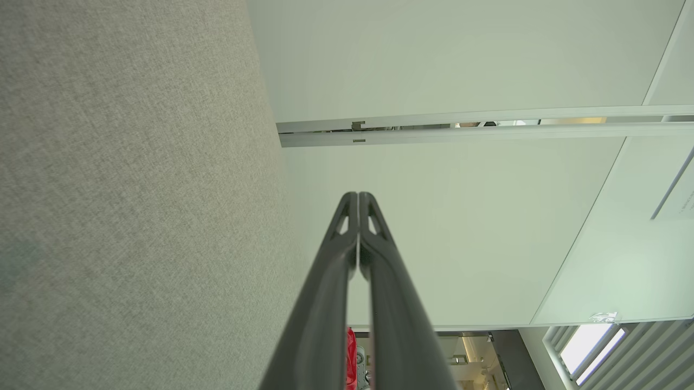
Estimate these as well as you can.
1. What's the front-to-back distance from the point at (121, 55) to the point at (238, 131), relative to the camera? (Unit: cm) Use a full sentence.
Seen from the camera, the point at (238, 131) lies further off than the point at (121, 55) by about 13.6 cm.
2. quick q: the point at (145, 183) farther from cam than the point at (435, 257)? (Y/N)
N.
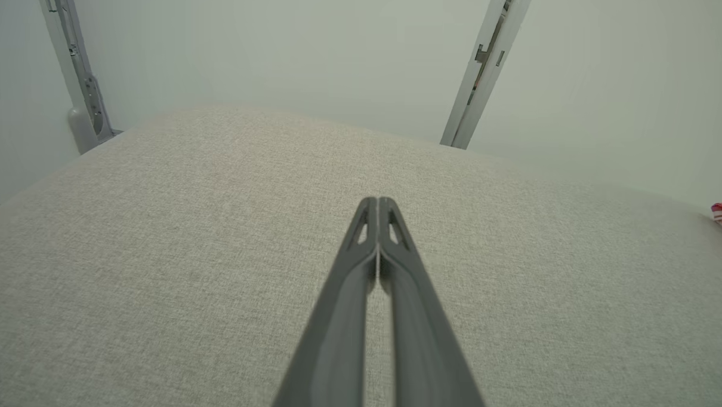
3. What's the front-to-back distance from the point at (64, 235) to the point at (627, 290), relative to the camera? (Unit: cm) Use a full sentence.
Seen from the camera, the point at (627, 290) lies further off than the point at (64, 235) by about 4.8 cm.
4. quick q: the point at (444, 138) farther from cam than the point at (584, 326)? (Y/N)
Y.
